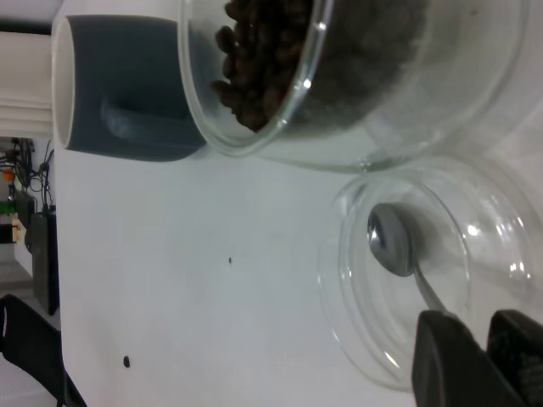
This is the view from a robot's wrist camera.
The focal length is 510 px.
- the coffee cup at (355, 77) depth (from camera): 133 mm.
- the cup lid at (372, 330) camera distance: 219 mm.
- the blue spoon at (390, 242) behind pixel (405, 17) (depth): 60 mm.
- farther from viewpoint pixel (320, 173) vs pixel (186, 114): Pixel (186, 114).
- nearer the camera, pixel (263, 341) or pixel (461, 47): Pixel (461, 47).
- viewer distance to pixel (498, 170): 167 mm.
